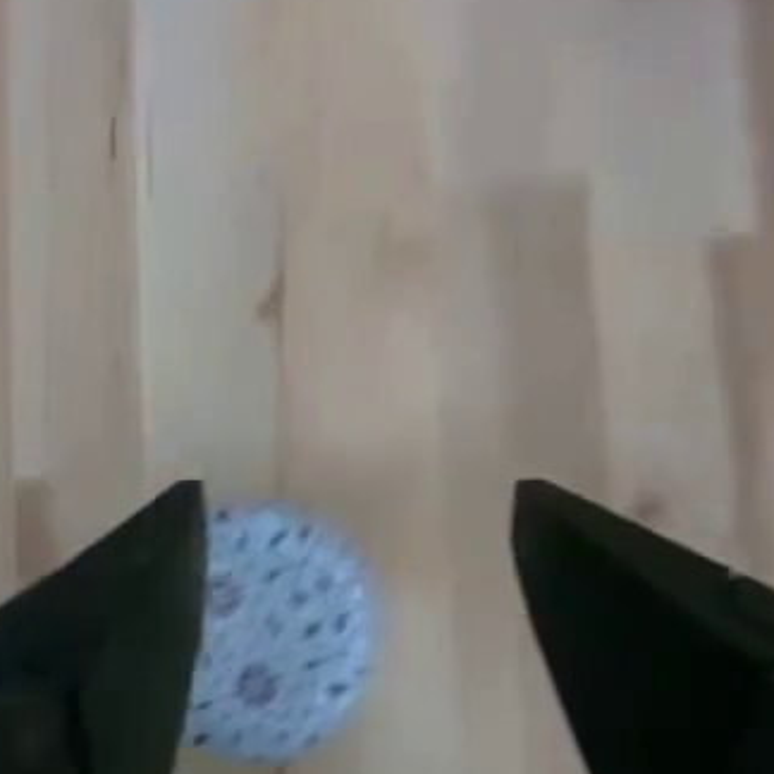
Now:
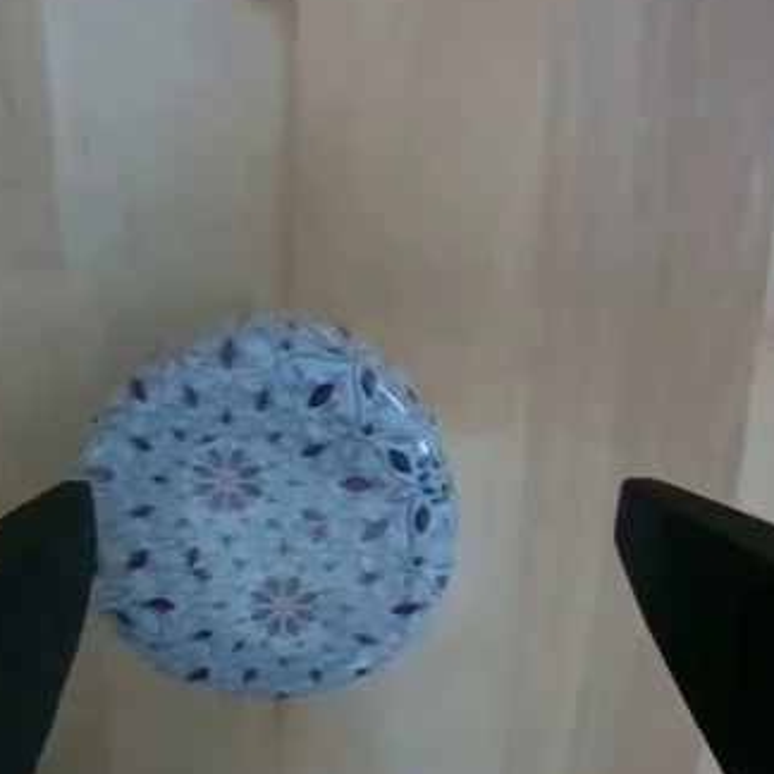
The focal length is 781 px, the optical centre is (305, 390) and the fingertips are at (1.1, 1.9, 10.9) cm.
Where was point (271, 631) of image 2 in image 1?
[247, 704]
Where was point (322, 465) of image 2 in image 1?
[276, 586]
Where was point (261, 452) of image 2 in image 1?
[242, 576]
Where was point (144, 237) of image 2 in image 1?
[192, 458]
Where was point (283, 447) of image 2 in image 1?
[254, 573]
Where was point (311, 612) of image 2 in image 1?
[274, 690]
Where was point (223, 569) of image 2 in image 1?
[219, 657]
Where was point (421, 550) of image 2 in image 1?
[343, 645]
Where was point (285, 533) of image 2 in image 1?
[257, 633]
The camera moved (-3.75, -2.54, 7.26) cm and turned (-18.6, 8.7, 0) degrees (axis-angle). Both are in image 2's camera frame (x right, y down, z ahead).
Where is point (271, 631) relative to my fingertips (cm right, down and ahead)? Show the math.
Match in image 1: (247, 704)
Lens distortion: small
With the camera's turn undone = (247, 704) rotated by (18.6, -8.7, 0) degrees = (133, 438)
Parallax in y = 438 − 631 = -193 px
Pixels from centre = 438 − 390 = 48 px
Depth = (focal length × move down − pixels from centre × move ahead) ÷ parallax = (781 × (-2.54) − 48 × 7.26) ÷ (-193) = (-1983.74 − 348.48) ÷ (-193) = -2332.22 ÷ (-193) = 12.1 cm
Right of the camera = (x − centre x) × depth ÷ focal length = (271 − 305) × 12.1 ÷ 781 = -0.5 cm
Down from the camera = (y − centre y) × depth ÷ focal length = (631 − 390) × 12.1 ÷ 781 = 3.7 cm
From the fingertips = (right, down, depth) − fingertips = (-0.5, 3.7, 12.1) − (1.1, 1.9, 10.9) = (-1.6, 1.8, 1.2) cm
Between the fingers? no
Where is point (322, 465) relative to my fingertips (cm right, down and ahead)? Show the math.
Match in image 1: (276, 586)
Lens distortion: small
With the camera's turn undone = (276, 586) rotated by (18.6, -8.7, 0) degrees = (157, 329)
Parallax in x = 157 − 322 = -165 px
Pixels from centre = 157 − 305 = -148 px
Depth = (focal length × move right − pixels from centre × move ahead) ÷ parallax = (781 × (-3.75) − (-148) × 7.26) ÷ (-165) = (-2928.75 − (-1074.48)) ÷ (-165) = -1854.27 ÷ (-165) = 11.2 cm
Right of the camera = (x − centre x) × depth ÷ focal length = (322 − 305) × 11.2 ÷ 781 = 0.2 cm
Down from the camera = (y − centre y) × depth ÷ focal length = (465 − 390) × 11.2 ÷ 781 = 1.1 cm
From the fingertips = (right, down, depth) − fingertips = (0.2, 1.1, 11.2) − (1.1, 1.9, 10.9) = (-0.9, -0.8, 0.3) cm
Between the fingers? maybe
